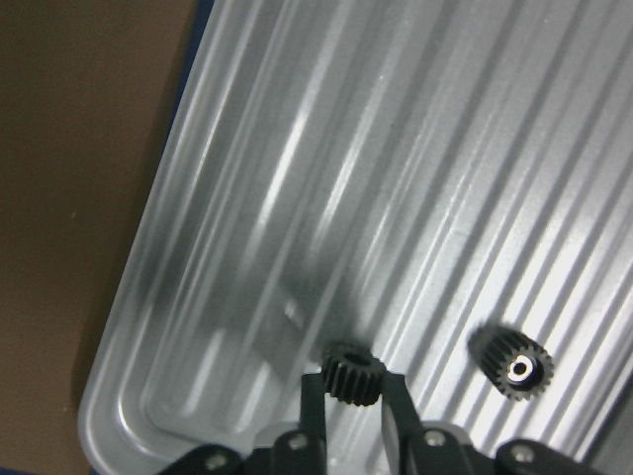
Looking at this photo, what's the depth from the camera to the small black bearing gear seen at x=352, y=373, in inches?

Estimated at 5.8 inches.

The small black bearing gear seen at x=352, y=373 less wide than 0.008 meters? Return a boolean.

False

